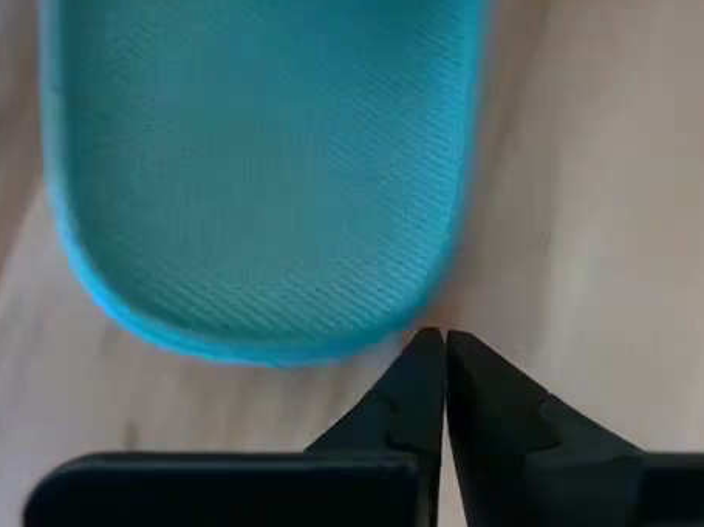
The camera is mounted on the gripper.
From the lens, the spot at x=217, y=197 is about 11.8 centimetres away.
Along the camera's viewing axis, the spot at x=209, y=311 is 11.4 centimetres out.
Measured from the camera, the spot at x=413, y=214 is 12.1 centimetres away.
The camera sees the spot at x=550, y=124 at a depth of 13.5 centimetres.
